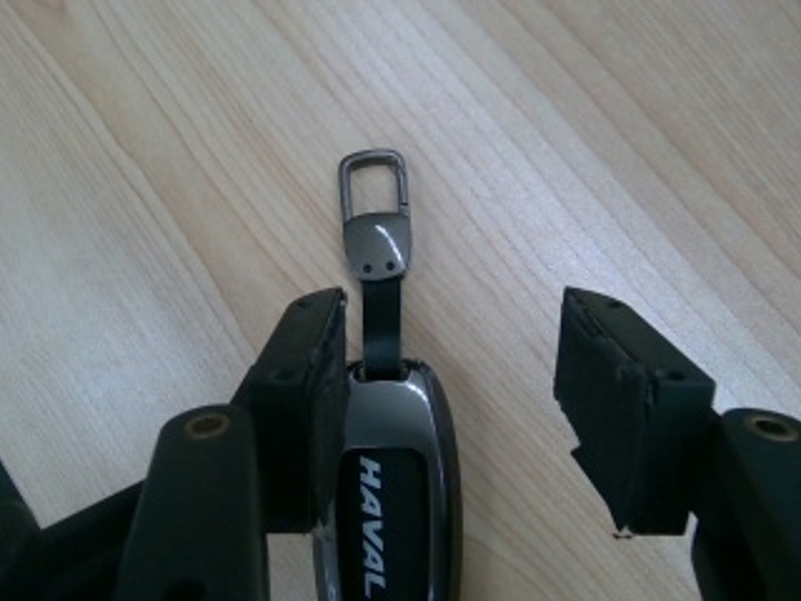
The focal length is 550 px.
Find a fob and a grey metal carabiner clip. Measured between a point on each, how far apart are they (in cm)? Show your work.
Fob: at (386, 532), depth ≈ 14.8 cm
Grey metal carabiner clip: at (376, 231), depth ≈ 16.5 cm
Offset in the image plane ≈ 8.4 cm
Depth offset = 16.5 − 14.8 = 1.7 cm
Distance = √(offset in the image plane² + depth offset²) = √(8.4² + 1.7²) = 8.6 cm
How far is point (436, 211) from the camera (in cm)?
17.3
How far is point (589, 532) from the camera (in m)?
0.158
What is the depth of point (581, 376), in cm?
8.9
